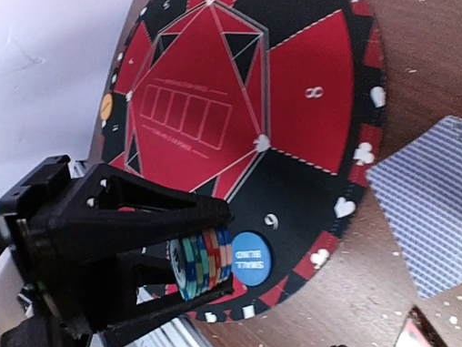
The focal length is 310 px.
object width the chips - 1.1 inches
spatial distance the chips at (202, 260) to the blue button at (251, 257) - 5.3 inches
